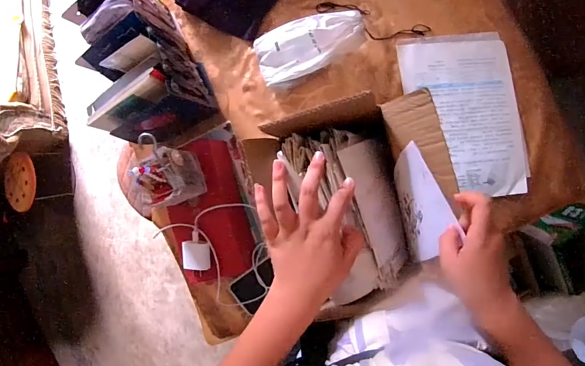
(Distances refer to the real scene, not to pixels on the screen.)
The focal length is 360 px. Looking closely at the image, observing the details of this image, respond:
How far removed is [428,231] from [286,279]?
6.72 inches

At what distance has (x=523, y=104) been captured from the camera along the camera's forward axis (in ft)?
1.846

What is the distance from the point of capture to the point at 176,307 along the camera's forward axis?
160.2 centimetres

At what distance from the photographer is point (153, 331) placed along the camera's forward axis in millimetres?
1629

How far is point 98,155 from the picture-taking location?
1.603 m

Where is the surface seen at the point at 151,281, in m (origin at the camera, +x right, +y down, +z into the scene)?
(-0.685, 0.471, 1.599)

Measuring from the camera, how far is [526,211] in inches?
23.08

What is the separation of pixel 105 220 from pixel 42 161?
0.474 m

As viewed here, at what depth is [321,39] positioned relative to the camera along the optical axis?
56.0 centimetres

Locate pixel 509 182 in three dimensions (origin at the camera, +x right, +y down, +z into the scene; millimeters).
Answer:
(389, -3, 565)

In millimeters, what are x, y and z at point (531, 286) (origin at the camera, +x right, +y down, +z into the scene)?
(845, 367, 1031)

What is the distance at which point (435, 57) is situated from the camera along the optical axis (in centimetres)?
59.9

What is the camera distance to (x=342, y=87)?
2.071 ft

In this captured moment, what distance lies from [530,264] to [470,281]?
997 mm

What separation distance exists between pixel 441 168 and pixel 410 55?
32.0cm

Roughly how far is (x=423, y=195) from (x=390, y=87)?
298 mm

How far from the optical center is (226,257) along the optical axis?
66.9 centimetres

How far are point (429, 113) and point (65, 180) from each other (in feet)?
6.115
